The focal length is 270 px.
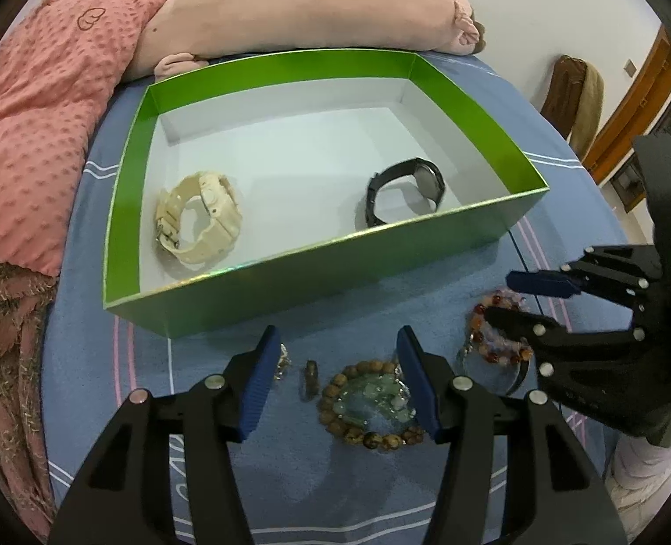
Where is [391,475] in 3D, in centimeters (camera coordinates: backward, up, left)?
(-12.8, -12.5, -3.4)

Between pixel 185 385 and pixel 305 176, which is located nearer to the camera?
pixel 185 385

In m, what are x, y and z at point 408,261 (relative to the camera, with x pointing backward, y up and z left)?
(-0.164, 0.007, -0.046)

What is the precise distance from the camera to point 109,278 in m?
0.09

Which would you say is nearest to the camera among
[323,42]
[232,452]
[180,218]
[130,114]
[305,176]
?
[232,452]

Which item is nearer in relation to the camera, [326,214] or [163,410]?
[163,410]

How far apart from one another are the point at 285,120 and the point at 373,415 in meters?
0.27

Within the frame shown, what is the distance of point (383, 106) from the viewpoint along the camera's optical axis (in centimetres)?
26.5

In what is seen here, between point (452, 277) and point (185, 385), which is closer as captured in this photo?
point (185, 385)

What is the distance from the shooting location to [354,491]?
0.402ft

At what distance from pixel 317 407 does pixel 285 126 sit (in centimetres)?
24.2

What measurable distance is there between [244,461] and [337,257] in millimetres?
131

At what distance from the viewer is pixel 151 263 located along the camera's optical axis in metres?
0.14

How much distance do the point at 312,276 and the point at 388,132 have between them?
0.20 metres

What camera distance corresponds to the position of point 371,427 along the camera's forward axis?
14.1 centimetres

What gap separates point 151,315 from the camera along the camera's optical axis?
0.347 ft

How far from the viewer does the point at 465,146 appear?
0.21 meters

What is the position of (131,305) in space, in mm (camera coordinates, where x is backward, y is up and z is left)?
(-90, -15, 87)

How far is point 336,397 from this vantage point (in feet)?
0.47

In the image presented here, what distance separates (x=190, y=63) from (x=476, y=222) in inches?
16.88

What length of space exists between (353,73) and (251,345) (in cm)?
26.4

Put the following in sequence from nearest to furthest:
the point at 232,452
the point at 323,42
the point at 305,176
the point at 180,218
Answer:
the point at 232,452
the point at 180,218
the point at 305,176
the point at 323,42

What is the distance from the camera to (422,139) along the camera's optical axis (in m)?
0.25
